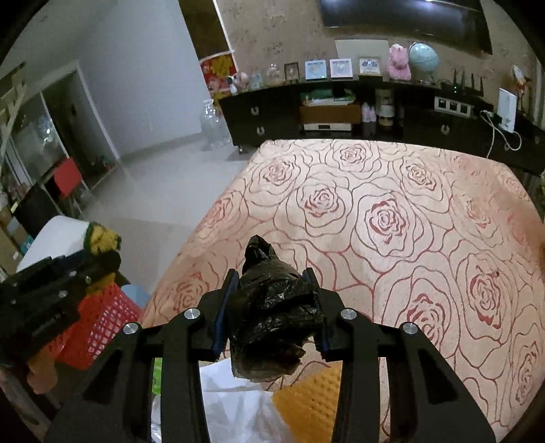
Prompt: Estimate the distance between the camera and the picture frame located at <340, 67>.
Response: Roughly 854 millimeters

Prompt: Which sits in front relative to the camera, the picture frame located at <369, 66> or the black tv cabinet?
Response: The picture frame

